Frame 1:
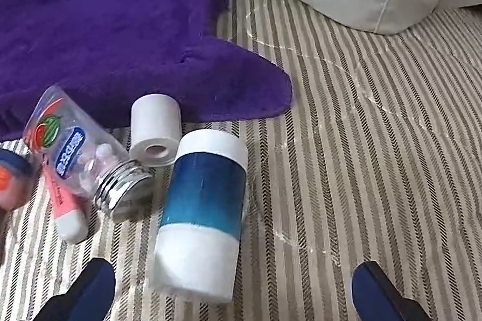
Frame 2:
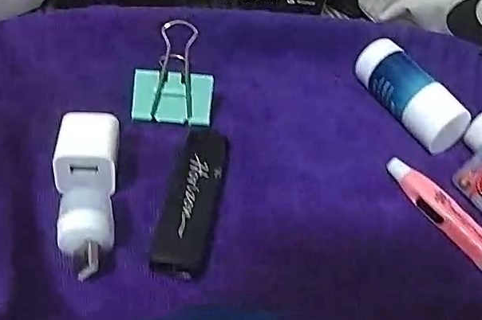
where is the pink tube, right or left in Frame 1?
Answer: left
